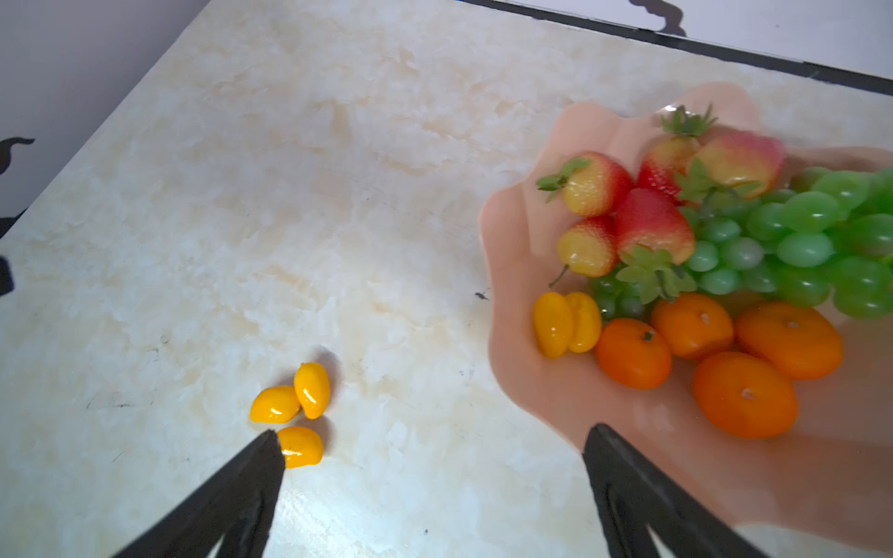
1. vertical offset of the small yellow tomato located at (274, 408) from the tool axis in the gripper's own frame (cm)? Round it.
down 11 cm
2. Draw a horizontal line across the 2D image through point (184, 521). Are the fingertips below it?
no
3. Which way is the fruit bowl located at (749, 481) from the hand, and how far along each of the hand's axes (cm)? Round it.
right 16 cm, down 8 cm, forward 4 cm
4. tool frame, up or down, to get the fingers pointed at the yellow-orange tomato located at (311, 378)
down
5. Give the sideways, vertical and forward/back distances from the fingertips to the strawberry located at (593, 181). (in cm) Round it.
right 11 cm, up 4 cm, forward 16 cm
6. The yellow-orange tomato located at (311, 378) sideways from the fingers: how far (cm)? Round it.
left 10 cm
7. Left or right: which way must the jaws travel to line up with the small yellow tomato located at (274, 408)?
left
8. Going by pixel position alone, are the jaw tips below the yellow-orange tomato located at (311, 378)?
yes
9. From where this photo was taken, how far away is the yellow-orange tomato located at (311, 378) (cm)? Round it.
approx. 24 cm
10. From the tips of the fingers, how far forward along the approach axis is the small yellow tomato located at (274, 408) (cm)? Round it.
approx. 11 cm
